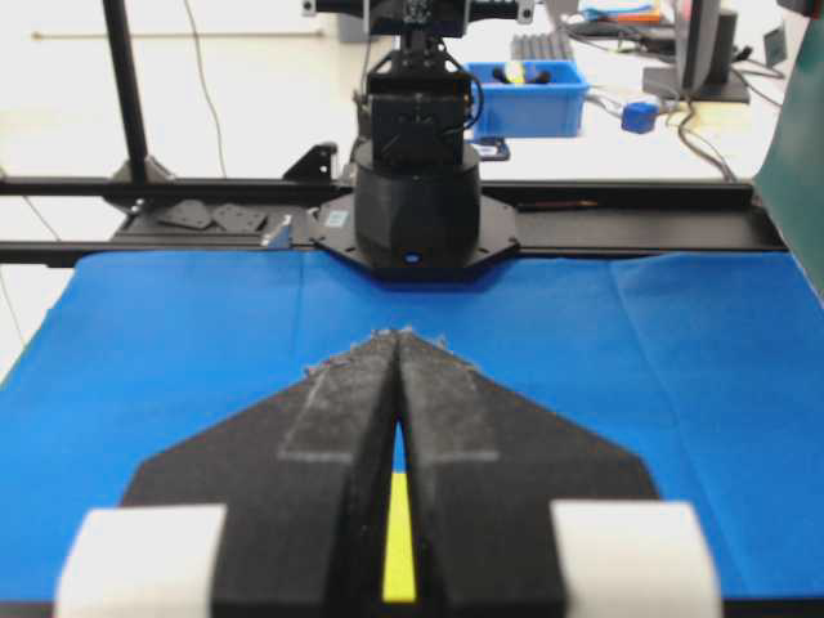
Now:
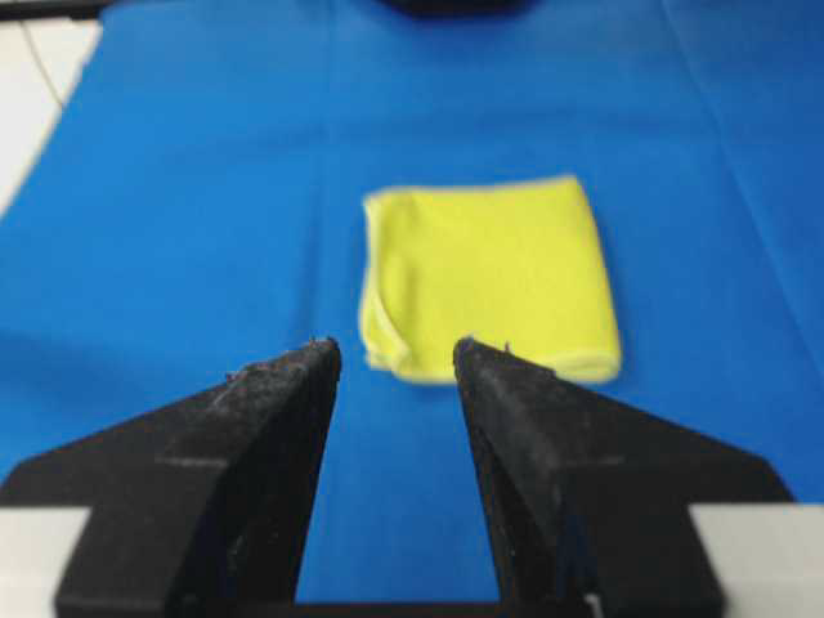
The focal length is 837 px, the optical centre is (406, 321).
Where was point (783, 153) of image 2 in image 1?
[741, 460]
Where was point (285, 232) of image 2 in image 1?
hidden
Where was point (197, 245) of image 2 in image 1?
hidden
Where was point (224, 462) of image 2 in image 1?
on the gripper
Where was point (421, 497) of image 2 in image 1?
out of view
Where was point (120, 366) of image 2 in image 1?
out of view
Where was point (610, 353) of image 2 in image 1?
out of view
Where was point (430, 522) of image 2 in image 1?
out of view
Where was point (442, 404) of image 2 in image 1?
out of view
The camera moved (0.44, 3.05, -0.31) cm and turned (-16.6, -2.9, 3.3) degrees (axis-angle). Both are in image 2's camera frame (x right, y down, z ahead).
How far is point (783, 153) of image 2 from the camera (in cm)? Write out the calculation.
Match in image 1: (741, 460)
Lens distortion: small
Corrected for the turn = (741, 460) rotated by (16.6, 2.9, -3.3) degrees = (791, 195)
Disparity in y = 195 - 153 = 42 px
Pixels from centre = 195 - 321 = -126 px
Depth = (focal length * move down - pixels from centre * move ahead) / disparity = (837 * 3.05 - (-126) * (-0.31)) / 42 = (2552.85 - 39.06) / 42 = 2513.79 / 42 = 59.9 cm
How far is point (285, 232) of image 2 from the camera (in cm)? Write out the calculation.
Match in image 1: hidden, so can't triangulate
Depth by eye: about 56.1 cm
